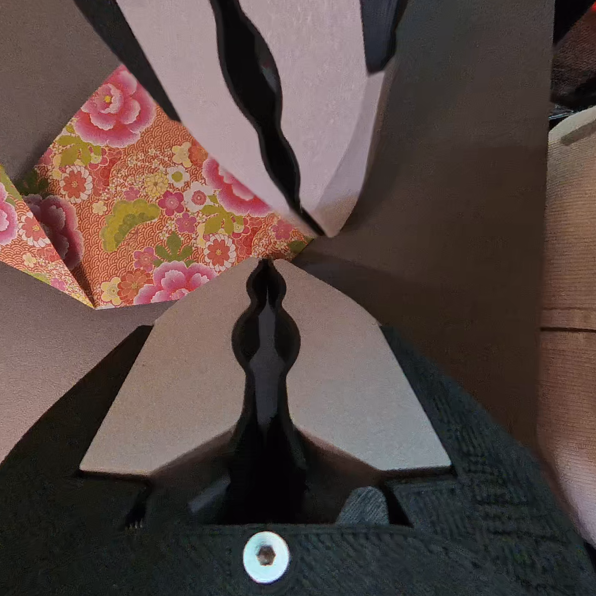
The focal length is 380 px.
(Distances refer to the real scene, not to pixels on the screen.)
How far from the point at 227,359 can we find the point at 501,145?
0.15 m

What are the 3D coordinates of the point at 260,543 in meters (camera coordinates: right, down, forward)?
(-0.005, 0.033, 0.051)

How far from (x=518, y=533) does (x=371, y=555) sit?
23 millimetres

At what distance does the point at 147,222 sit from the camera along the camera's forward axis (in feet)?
0.46

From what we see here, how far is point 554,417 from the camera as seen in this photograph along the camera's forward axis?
0.16m

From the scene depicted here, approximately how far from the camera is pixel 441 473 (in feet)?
0.22

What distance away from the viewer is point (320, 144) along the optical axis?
0.325 ft

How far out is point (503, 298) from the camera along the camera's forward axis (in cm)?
16.0

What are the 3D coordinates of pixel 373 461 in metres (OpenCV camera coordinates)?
(0.012, 0.028, 0.066)

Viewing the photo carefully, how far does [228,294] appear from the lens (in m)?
0.10

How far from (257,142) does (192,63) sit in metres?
0.03

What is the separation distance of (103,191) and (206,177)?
0.127 ft

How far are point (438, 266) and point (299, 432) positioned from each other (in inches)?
4.31

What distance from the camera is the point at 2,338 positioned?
0.13m

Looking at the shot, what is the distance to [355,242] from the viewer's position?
15.3 cm

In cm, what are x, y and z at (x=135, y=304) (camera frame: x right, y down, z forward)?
(-6.1, 0.2, 13.6)

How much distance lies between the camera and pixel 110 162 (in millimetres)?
138
